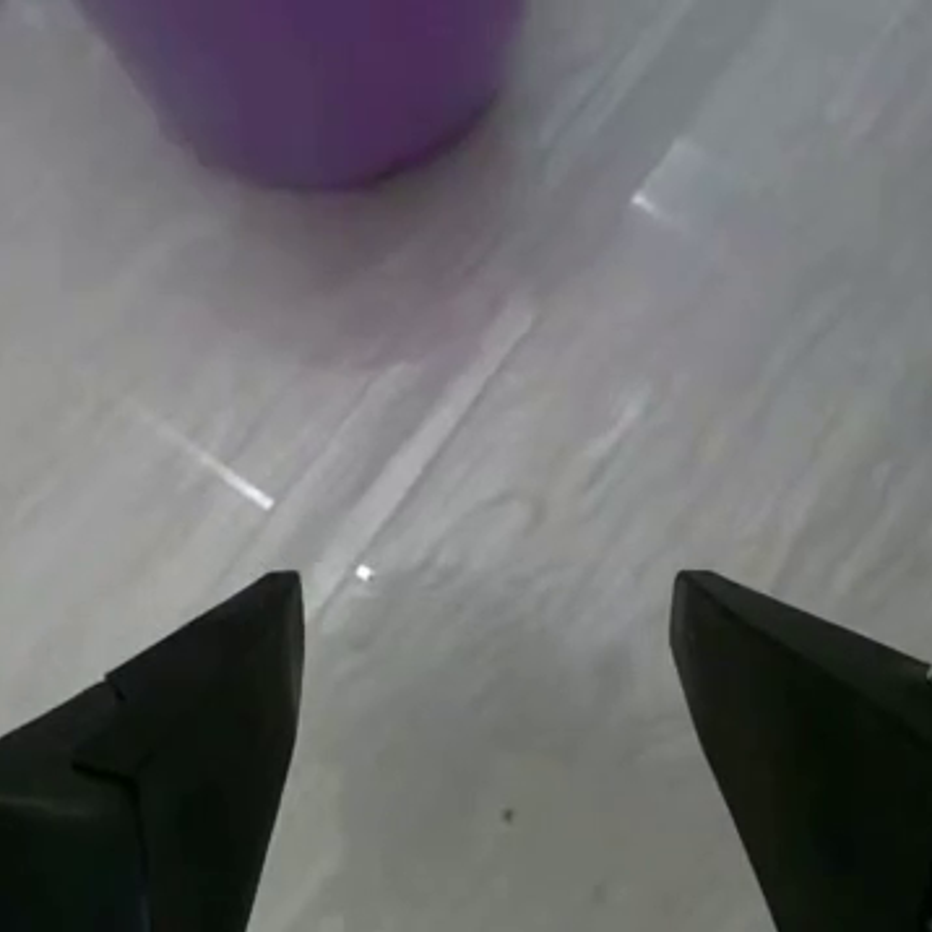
If the gripper is at the image centre, which way, left or right, must it move in the image to get away from the purple bucket seen at [316, 92]?
right
If the robot shifts sideways to the camera's right, does it go away from or toward the purple bucket seen at [316, 92]?
away from
